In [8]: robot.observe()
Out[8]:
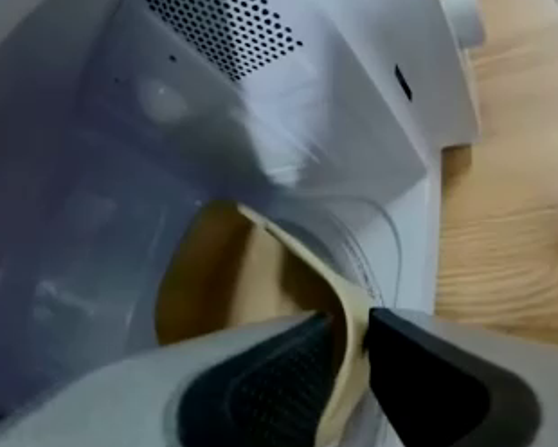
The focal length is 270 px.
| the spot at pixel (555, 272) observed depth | 112 mm. |
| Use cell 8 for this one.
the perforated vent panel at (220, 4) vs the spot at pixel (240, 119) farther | The spot at pixel (240, 119). |
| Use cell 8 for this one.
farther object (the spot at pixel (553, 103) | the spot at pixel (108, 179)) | The spot at pixel (108, 179). |
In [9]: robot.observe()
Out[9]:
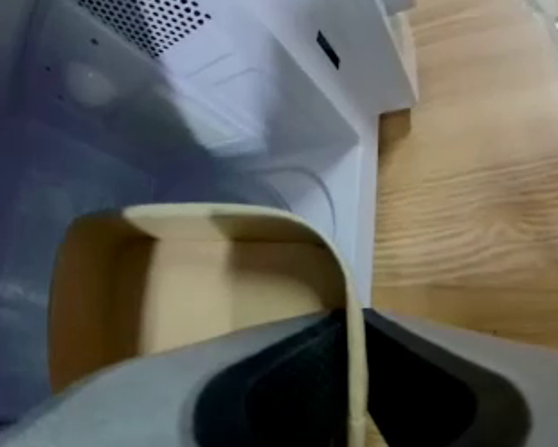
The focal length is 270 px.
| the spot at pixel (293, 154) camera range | 191 mm. |
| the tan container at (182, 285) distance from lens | 160 mm. |
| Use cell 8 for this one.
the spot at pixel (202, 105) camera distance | 153 mm. |
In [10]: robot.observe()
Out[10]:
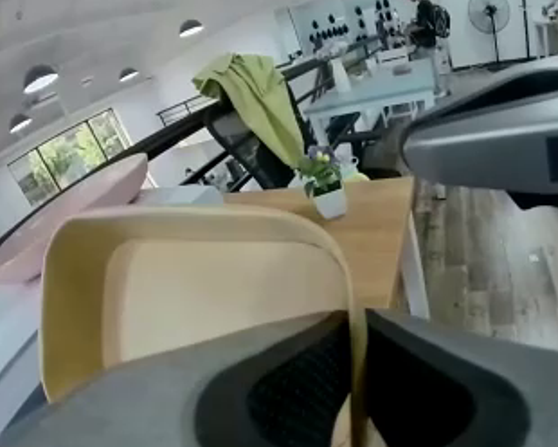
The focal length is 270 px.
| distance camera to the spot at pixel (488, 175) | 87 mm. |
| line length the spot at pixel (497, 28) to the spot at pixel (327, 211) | 5156 mm. |
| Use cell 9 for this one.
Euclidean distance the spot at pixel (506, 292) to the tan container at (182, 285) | 189 mm. |
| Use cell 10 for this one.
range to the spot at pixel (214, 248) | 157 mm. |
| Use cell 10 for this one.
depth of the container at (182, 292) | 167 mm. |
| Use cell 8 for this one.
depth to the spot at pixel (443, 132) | 160 mm. |
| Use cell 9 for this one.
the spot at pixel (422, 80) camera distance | 188 mm. |
